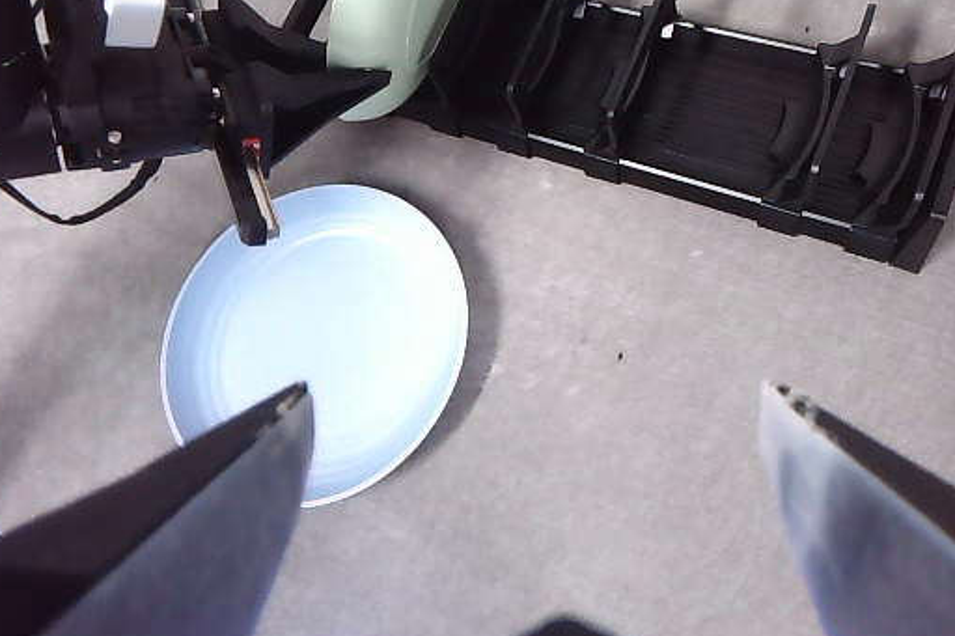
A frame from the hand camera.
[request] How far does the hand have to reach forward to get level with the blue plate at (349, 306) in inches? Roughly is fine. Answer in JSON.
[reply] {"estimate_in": 15}
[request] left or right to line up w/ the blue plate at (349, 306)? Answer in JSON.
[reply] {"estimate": "left"}
